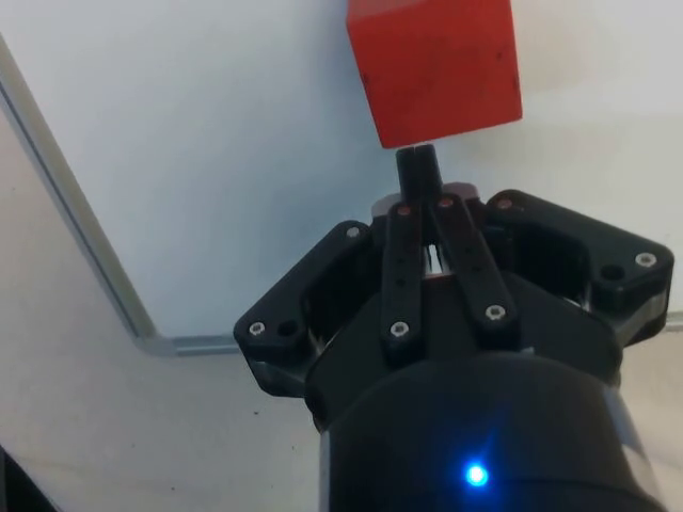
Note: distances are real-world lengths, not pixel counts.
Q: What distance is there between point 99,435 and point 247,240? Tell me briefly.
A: Roughly 264 mm in a straight line.
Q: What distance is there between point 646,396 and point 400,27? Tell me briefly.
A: Roughly 334 mm in a straight line.
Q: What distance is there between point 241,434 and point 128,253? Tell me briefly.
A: Roughly 204 mm in a straight line.
